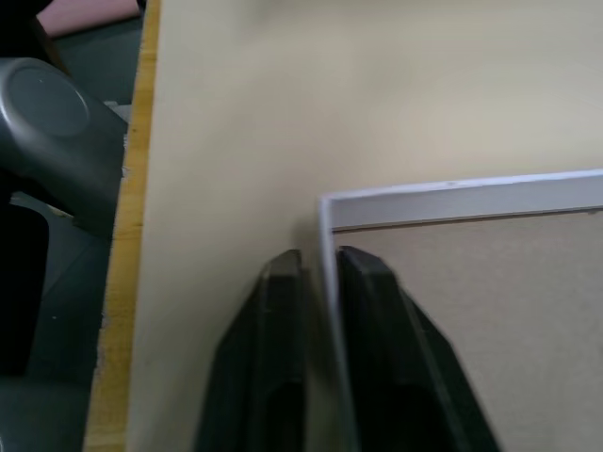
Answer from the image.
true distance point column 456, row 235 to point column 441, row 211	1.0 cm
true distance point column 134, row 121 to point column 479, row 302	12.3 cm
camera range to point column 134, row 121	12.6 cm
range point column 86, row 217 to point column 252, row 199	27.2 cm
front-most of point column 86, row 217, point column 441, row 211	point column 441, row 211
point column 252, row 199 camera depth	11.4 cm
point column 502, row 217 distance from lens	11.0 cm
